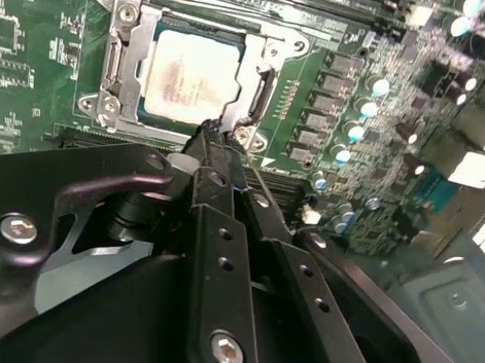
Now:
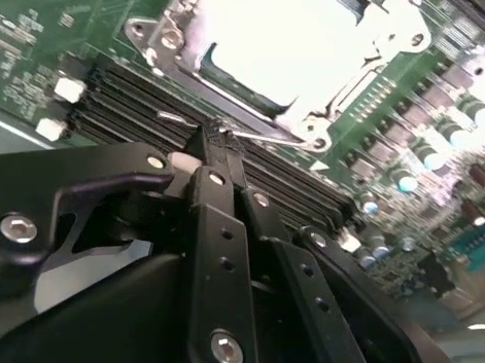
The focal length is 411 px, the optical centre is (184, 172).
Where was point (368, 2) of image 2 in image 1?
[244, 34]
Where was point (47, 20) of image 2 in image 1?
[23, 116]
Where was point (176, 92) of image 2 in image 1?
[132, 138]
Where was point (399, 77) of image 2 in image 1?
[298, 77]
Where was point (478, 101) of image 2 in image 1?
[373, 75]
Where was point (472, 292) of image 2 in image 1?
[440, 231]
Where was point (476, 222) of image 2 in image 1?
[416, 172]
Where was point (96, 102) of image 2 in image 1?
hidden
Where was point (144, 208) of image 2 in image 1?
on the gripper
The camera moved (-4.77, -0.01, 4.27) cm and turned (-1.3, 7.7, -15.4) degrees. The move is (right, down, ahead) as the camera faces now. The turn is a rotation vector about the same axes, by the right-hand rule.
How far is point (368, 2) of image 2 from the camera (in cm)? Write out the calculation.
In image 1: (244, 34)
Lens distortion: small
With the camera's turn undone = (244, 34) rotated by (1.3, -7.7, 15.4) degrees = (225, 39)
Parallax in x = 225 - 368 = -143 px
Pixels from centre = 225 - 184 = 41 px
Depth = (focal length · move right - pixels from centre · move ahead) / parallax = (411 · (-4.77) - 41 · 4.27) / (-143) = (-1960.47 - 175.07) / (-143) = -2135.54 / (-143) = 14.9 cm
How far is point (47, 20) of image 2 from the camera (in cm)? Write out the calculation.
In image 1: (23, 116)
Lens distortion: small
With the camera's turn undone = (23, 116) rotated by (1.3, -7.7, 15.4) degrees = (-21, 52)
Parallax in x = -21 - 47 = -68 px
Pixels from centre = -21 - 184 = -205 px
Depth = (focal length · move right - pixels from centre · move ahead) / parallax = (411 · (-4.77) - (-205) · 4.27) / (-68) = (-1960.47 - (-875.35)) / (-68) = -1085.12 / (-68) = 16.0 cm
